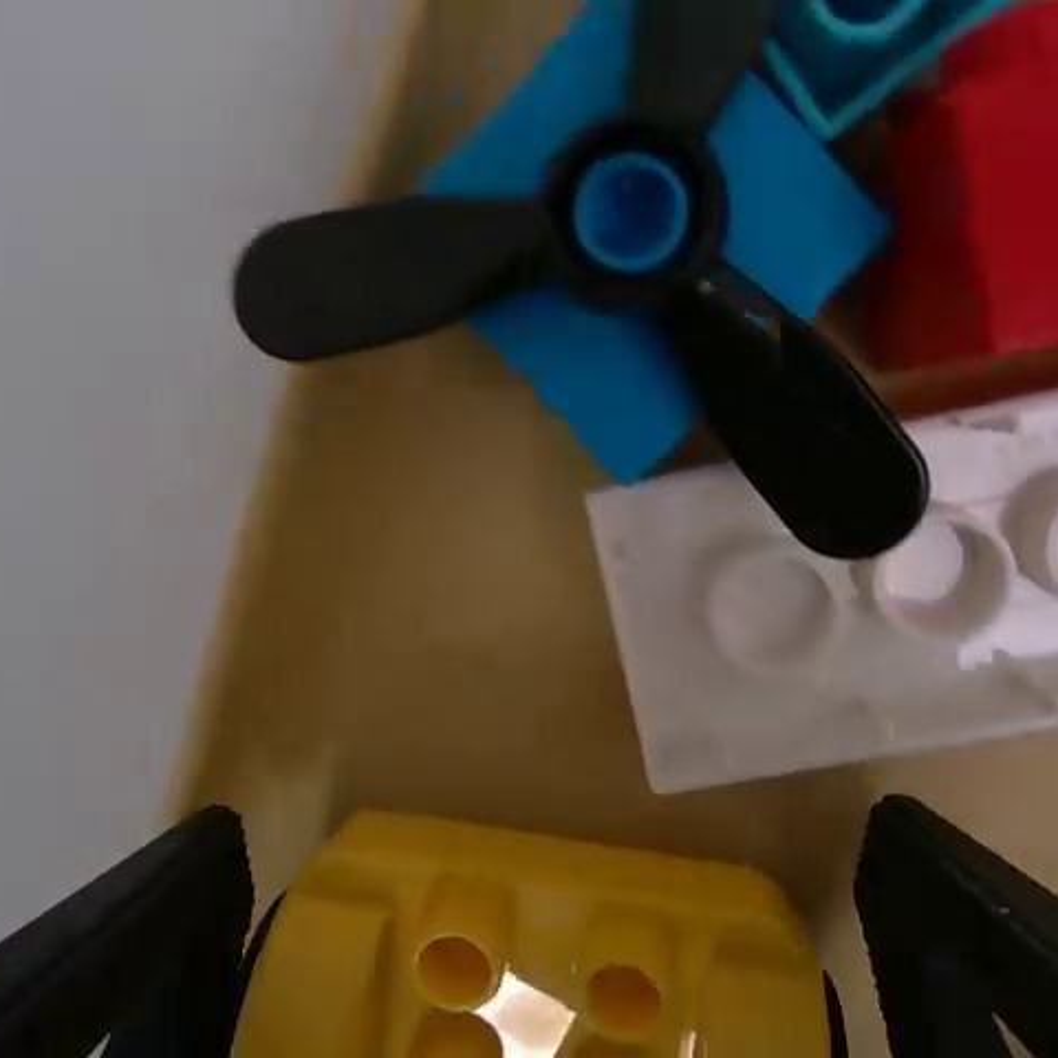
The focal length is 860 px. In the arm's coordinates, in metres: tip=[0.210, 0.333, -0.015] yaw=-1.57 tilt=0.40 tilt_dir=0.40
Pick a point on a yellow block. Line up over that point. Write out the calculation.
Yellow block: pixel (543, 951)
Where the gripper would land: (556, 849)
Gap right in the image: about 0.000 m
Gap up in the image: about -0.005 m
Image right, in the arm's axes = (cos(yaw), sin(yaw)) = (cos(-1.57), sin(-1.57)) = (0.001, -1.000)
Image up, in the arm's axes = (-sin(yaw), cos(yaw)) = (1.000, 0.001)
Move = gap right * image right + gap up * image up = 0.000 * (0.001, -1.000) + (-0.005) * (1.000, 0.001) = (-0.005, 0.000) m
Goal = tip + move = (0.210, 0.333) + (-0.005, 0.000) = (0.205, 0.333) m
Length of the move = sqrt((-0.005)^2 + 0.000^2) = 0.005 m
Already lined up (within 0.02 m)? 0.005 < 0.02, so yes
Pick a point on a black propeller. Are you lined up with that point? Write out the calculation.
Black propeller: pixel (631, 210)
Where the gripper would land: (556, 849)
Gap right in the image: about 0.009 m
Gap up in the image: about 0.063 m
Image right, in the arm's axes = (cos(yaw), sin(yaw)) = (cos(-1.57), sin(-1.57)) = (0.001, -1.000)
Image up, in the arm's axes = (-sin(yaw), cos(yaw)) = (1.000, 0.001)
Move = gap right * image right + gap up * image up = 0.009 * (0.001, -1.000) + 0.063 * (1.000, 0.001) = (0.063, -0.009) m
Goal = tip + move = (0.210, 0.333) + (0.063, -0.009) = (0.273, 0.324) m
Length of the move = sqrt(0.063^2 + (-0.009)^2) = 0.064 m
Lined up (within 0.02 m)? 0.064 >= 0.02, so no
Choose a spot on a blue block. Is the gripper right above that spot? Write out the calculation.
Blue block: pixel (578, 375)
Where the gripper would land: (556, 849)
Gap right in the image: about 0.004 m
Gap up in the image: about 0.050 m
Image right, in the arm's axes = (cos(yaw), sin(yaw)) = (cos(-1.57), sin(-1.57)) = (0.001, -1.000)
Image up, in the arm's axes = (-sin(yaw), cos(yaw)) = (1.000, 0.001)
Move = gap right * image right + gap up * image up = 0.004 * (0.001, -1.000) + 0.050 * (1.000, 0.001) = (0.050, -0.004) m
Goal = tip + move = (0.210, 0.333) + (0.050, -0.004) = (0.260, 0.329) m
Length of the move = sqrt(0.050^2 + (-0.004)^2) = 0.050 m
Lined up (within 0.02 m)? 0.050 >= 0.02, so no
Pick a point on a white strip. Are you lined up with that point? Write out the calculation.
White strip: pixel (931, 585)
Where the gripper would land: (556, 849)
Gap right in the image: about 0.037 m
Gap up in the image: about 0.031 m
Image right, in the arm's axes = (cos(yaw), sin(yaw)) = (cos(-1.57), sin(-1.57)) = (0.001, -1.000)
Image up, in the arm's axes = (-sin(yaw), cos(yaw)) = (1.000, 0.001)
Move = gap right * image right + gap up * image up = 0.037 * (0.001, -1.000) + 0.031 * (1.000, 0.001) = (0.031, -0.037) m
Goal = tip + move = (0.210, 0.333) + (0.031, -0.037) = (0.241, 0.296) m
Length of the move = sqrt(0.031^2 + (-0.037)^2) = 0.048 m
Lined up (within 0.02 m)? 0.048 >= 0.02, so no
